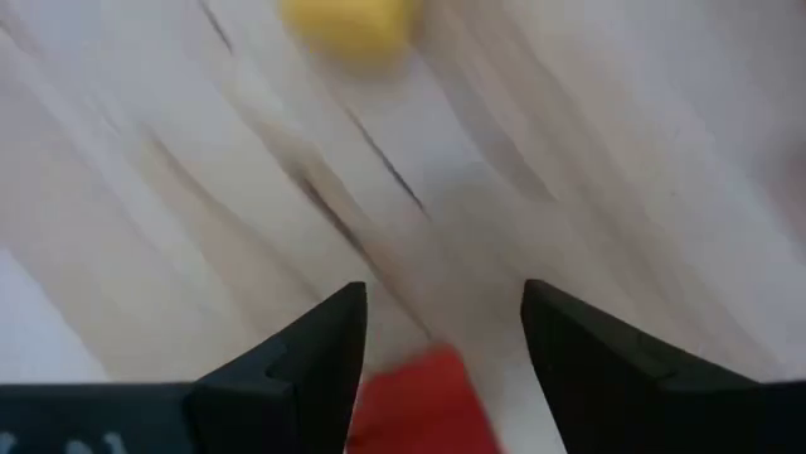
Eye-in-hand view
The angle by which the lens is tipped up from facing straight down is 3°.
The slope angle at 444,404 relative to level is 14°.
